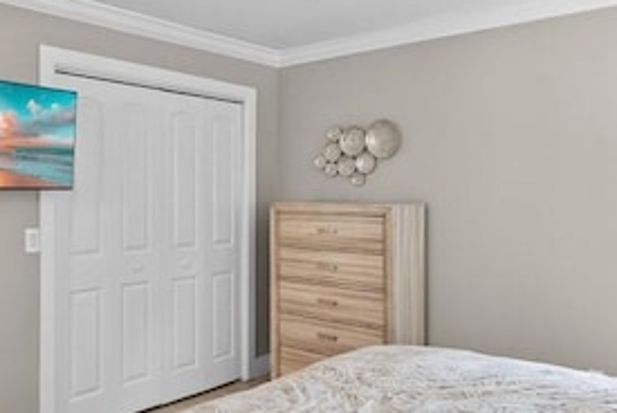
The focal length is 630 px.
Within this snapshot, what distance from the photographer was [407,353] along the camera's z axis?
2.45 meters

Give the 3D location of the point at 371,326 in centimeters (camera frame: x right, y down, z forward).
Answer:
(34, 68, 368)

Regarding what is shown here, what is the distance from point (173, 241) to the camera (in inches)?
153

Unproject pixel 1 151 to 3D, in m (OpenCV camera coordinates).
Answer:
(-1.44, -0.26, 2.77)

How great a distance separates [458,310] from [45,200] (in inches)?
93.0

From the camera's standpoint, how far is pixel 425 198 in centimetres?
387

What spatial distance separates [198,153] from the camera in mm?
4032

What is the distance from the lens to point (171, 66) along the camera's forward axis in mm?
3773

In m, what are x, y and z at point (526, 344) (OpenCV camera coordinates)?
(1.13, 0.73, 3.52)

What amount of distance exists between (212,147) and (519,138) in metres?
1.86

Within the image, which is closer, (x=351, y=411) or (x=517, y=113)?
(x=351, y=411)

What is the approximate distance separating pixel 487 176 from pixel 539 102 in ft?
1.55

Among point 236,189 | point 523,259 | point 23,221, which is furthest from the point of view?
point 236,189

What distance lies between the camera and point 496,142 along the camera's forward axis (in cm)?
362

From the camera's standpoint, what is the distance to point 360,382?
2090 millimetres

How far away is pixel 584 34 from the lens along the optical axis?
334cm

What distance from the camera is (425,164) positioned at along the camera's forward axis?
12.7 ft

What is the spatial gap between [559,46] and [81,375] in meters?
3.10

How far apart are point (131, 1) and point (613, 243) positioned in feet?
8.96

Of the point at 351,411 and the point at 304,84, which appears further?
the point at 304,84

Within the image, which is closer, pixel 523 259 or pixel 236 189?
pixel 523 259

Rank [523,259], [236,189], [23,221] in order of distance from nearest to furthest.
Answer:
1. [23,221]
2. [523,259]
3. [236,189]

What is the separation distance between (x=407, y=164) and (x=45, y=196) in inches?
83.9
